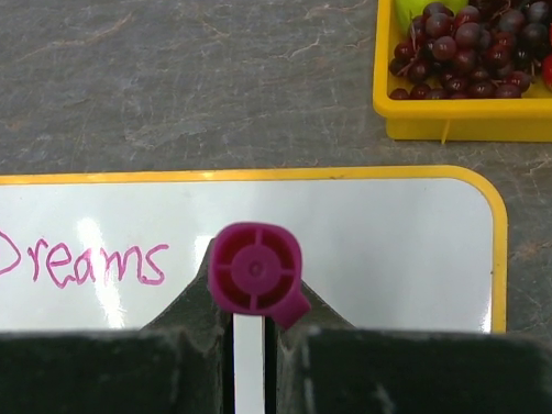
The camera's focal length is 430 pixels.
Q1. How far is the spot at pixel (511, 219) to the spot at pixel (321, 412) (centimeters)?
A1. It's about 38cm.

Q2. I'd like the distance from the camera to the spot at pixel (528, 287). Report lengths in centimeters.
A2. The depth is 33cm.

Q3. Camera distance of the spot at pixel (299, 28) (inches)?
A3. It's 20in away.

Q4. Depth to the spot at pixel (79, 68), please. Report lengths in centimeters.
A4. It's 55cm away.

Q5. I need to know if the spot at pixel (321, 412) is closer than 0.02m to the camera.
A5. No

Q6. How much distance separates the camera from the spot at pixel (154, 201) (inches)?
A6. Looks like 9in.

